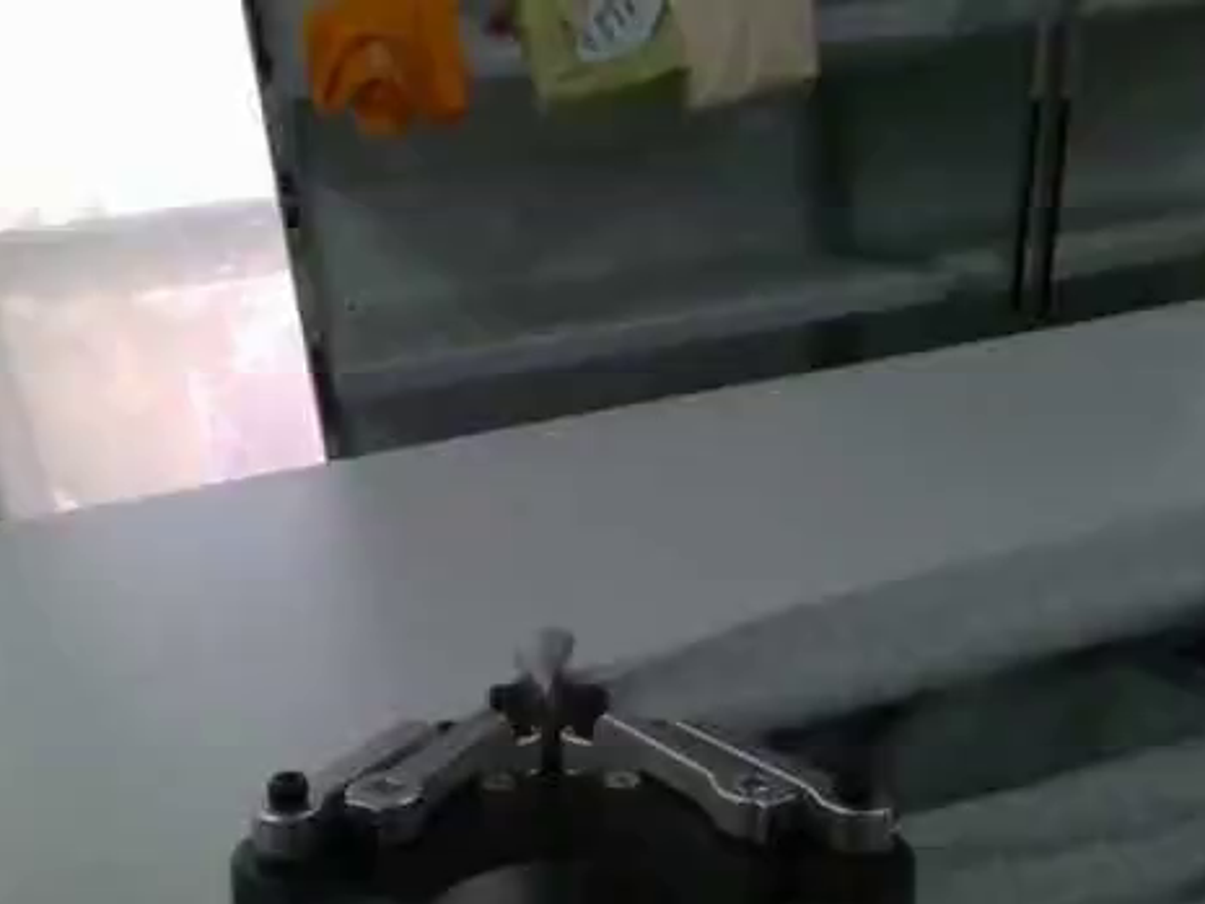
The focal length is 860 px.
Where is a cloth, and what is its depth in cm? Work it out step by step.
Position in the image: (382, 45)
Edge pixels: (309, 68), (465, 68)
Apparent size = 465 − 309 = 156 px
Physical size ≈ 17.9 cm
Distance = focal length × physical size / apparent size = 860 × 17.9 / 156 = 98.7 cm
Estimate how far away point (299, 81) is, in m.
1.01
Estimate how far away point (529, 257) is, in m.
1.47
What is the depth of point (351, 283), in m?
1.42
